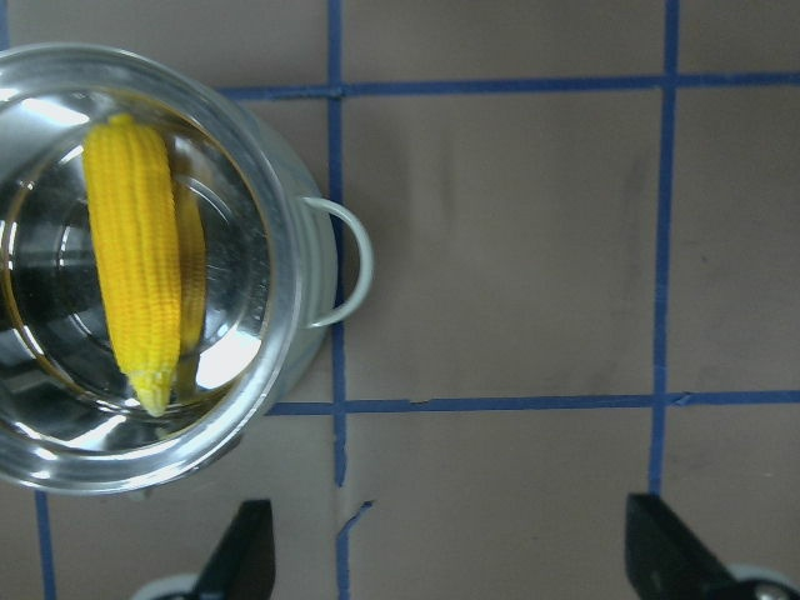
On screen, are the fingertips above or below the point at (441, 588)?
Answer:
In the image, the fingertips are above the point at (441, 588).
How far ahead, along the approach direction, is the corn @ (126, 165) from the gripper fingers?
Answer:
Something like 192 mm.
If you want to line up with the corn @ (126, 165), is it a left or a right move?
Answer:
Should be left.
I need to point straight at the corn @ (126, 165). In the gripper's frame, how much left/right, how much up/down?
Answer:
The gripper should go 176 mm to the left and 119 mm up.
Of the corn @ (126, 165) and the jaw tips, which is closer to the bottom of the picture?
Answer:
The jaw tips are nearer the bottom of the picture than the corn @ (126, 165).
